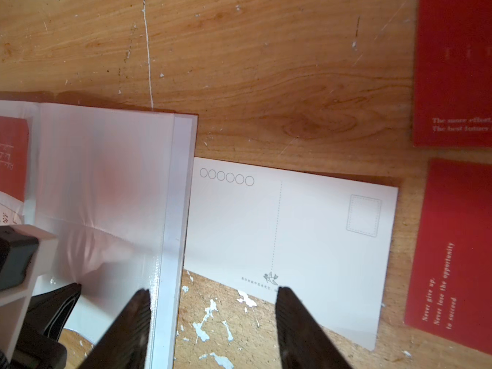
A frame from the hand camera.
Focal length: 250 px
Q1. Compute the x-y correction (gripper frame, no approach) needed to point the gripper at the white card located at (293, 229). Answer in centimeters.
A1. right 5.4 centimeters, down 2.8 centimeters

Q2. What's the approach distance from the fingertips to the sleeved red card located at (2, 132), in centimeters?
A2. 24.2 centimeters

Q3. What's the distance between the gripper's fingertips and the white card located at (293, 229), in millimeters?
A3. 95 millimeters

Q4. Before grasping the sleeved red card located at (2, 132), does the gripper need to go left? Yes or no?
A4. yes

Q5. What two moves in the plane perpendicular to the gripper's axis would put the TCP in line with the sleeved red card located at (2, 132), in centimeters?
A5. left 28.5 centimeters, down 2.3 centimeters

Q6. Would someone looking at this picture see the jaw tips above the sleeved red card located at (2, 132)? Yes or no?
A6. no

